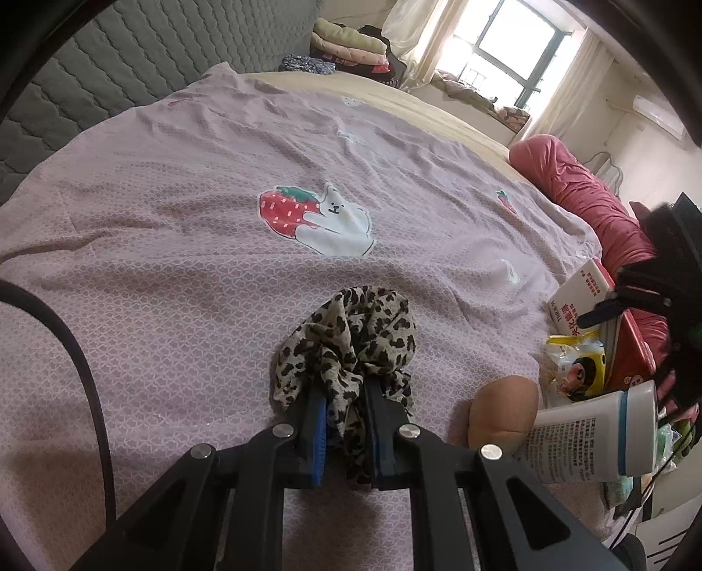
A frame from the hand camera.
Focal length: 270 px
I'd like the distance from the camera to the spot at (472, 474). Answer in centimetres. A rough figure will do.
The depth is 6 centimetres.

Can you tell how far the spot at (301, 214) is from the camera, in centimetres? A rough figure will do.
That's 18 centimetres.

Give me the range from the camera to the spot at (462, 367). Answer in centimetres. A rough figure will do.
The spot at (462, 367) sits about 15 centimetres away.

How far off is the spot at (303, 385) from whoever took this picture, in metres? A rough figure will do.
0.10 metres from the camera.

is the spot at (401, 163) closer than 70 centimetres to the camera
yep

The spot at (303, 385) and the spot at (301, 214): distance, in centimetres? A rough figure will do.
Estimated: 12 centimetres.

